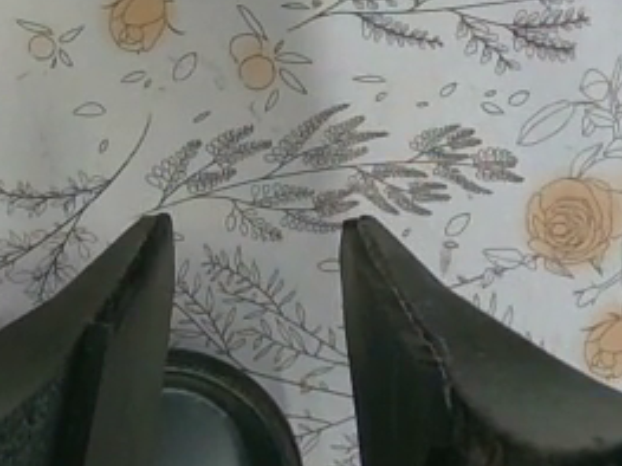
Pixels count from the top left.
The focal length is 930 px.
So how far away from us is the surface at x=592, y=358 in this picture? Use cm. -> 28.8 centimeters
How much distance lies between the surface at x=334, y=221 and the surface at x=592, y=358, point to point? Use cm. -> 8.8 centimeters
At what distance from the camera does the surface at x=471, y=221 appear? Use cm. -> 28.1 centimeters
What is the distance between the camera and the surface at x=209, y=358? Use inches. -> 10.1 inches
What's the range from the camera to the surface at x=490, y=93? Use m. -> 0.277 meters
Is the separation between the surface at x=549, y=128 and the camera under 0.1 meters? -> no
